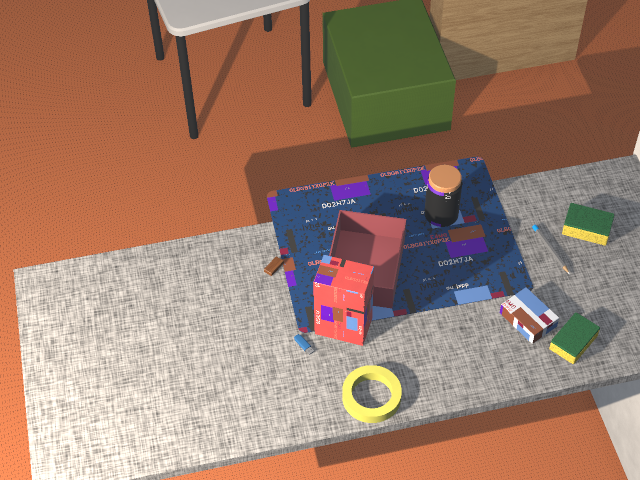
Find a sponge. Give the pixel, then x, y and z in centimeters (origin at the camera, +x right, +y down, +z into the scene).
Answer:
[588,224], at (54.7, -3.2, 246.2)

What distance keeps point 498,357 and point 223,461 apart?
1.836ft

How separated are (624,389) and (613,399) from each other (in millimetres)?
98

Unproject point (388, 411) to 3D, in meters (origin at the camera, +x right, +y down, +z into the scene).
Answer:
(0.126, 0.315, 2.217)

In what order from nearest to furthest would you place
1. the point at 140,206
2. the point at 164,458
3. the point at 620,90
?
1. the point at 164,458
2. the point at 140,206
3. the point at 620,90

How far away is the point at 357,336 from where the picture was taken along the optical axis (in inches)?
90.97

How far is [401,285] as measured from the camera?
2.418 metres

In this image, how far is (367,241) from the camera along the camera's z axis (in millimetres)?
2484

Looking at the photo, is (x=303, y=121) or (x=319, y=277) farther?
(x=303, y=121)

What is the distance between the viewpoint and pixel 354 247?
8.120 ft

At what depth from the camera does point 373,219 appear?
245.5 centimetres

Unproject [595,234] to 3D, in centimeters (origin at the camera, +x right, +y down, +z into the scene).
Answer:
(56.0, -1.1, 245.7)

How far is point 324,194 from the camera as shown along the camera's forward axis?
8.421ft

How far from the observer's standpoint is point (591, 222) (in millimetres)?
2465

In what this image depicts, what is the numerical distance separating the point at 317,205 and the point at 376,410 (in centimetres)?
51.9

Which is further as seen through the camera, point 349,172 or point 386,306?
point 349,172

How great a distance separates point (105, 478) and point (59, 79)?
82.27 inches

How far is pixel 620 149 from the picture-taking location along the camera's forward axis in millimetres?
3746
